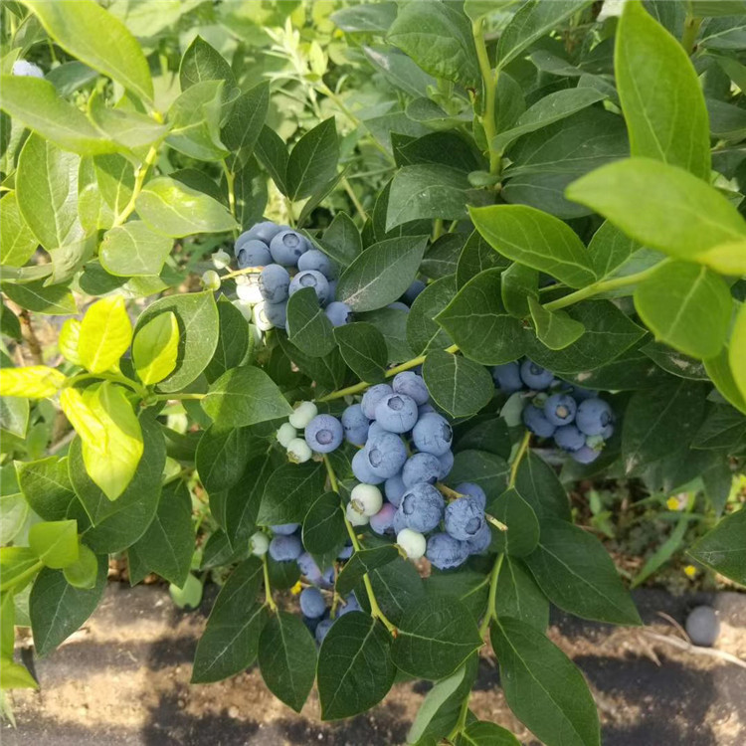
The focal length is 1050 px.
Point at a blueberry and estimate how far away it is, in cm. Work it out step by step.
Location: (433, 435)
Endpoints: (419, 419), (447, 450)
Apparent span = √((447 - 419)² + (450 - 419)²) = 42 px
Real span ≈ 1.5 cm
Depth = focal length × real span / apparent span = 1050 × 1.5 / 42 = 37.5 cm
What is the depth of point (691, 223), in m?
0.265
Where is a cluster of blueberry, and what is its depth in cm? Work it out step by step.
Location: (279, 277)
Endpoints: (236, 240), (349, 321)
Apparent span = √((349 - 236)² + (321 - 240)²) = 139 px
Real span ≈ 5.6 cm
Depth = focal length × real span / apparent span = 1050 × 5.6 / 139 = 42.3 cm
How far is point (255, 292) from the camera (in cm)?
41.8
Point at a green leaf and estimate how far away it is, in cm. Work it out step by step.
Location: (232, 627)
Endpoints: (208, 682), (257, 559)
Apparent span = √((257 - 208)² + (682 - 559)²) = 132 px
Real span ≈ 6.2 cm
Depth = focal length × real span / apparent span = 1050 × 6.2 / 132 = 49.3 cm
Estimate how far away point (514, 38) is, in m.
0.373
